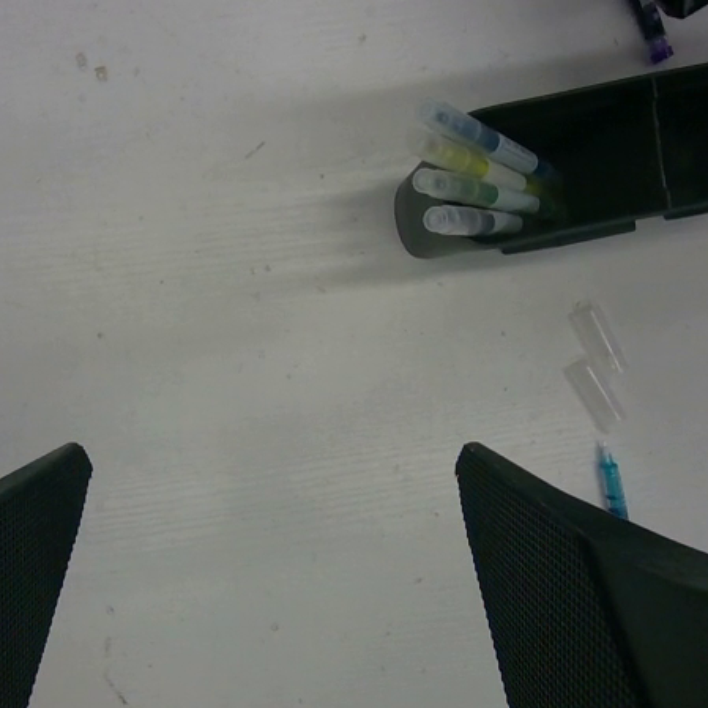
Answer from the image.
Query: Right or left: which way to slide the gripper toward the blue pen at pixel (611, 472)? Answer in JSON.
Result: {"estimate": "right"}
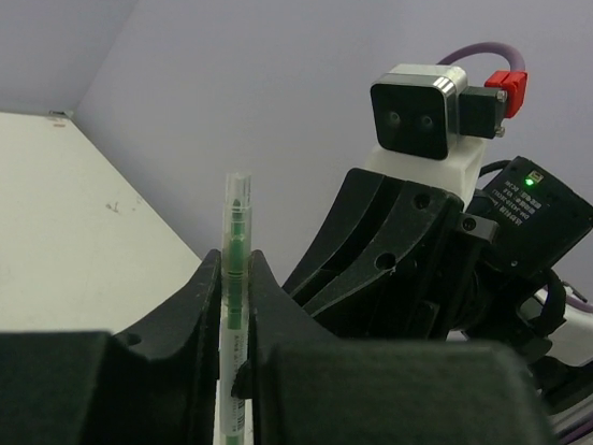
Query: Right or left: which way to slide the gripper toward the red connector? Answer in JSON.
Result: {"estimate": "right"}
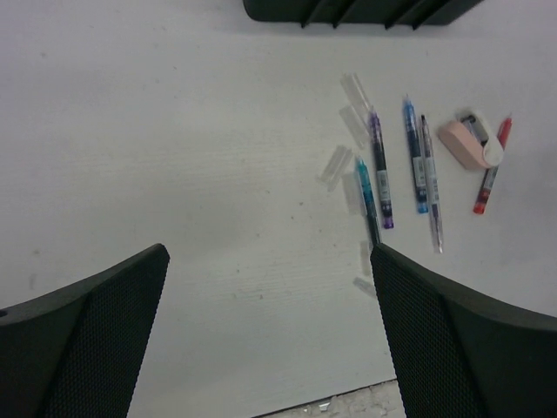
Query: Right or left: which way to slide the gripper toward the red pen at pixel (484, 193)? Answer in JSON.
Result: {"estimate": "right"}
